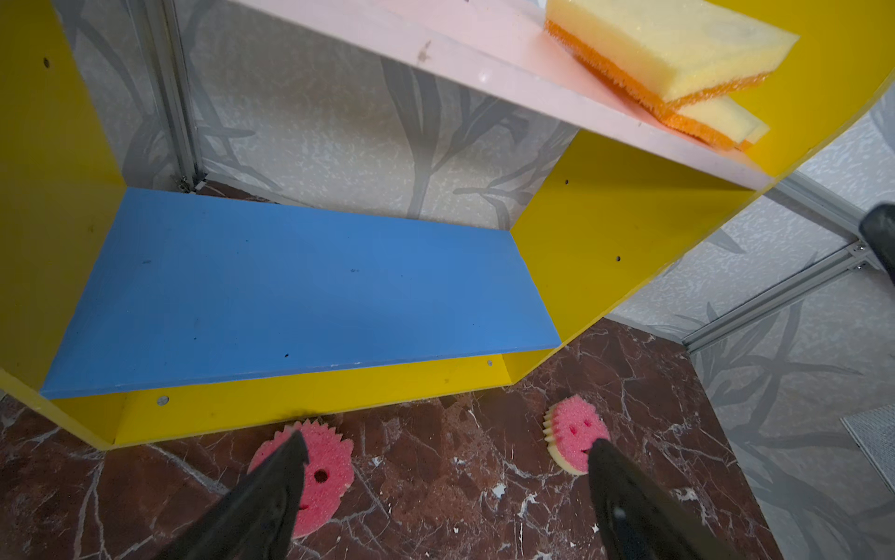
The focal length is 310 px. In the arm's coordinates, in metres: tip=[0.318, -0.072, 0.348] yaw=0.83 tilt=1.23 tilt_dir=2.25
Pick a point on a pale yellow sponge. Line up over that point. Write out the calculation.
Pale yellow sponge: at (682, 51)
Going straight down, the gripper lands at: (336, 534)
Error right in the picture: about 0.081 m
Error up in the picture: about 0.147 m
Picture right, in the arm's axes = (cos(yaw), sin(yaw)) = (cos(0.83), sin(0.83)) = (0.675, 0.738)
Picture up, in the arm's axes = (-sin(yaw), cos(yaw)) = (-0.738, 0.675)
Move = error right * picture right + error up * picture up = 0.081 * (0.675, 0.738) + 0.147 * (-0.738, 0.675) = (-0.054, 0.159) m
New position = tip + move = (0.318, -0.072) + (-0.054, 0.159) = (0.264, 0.087) m
Distance to move = sqrt((-0.054)^2 + 0.159^2) = 0.168 m
Lined up before the move (within 0.02 m)? 0.168 >= 0.02, so no
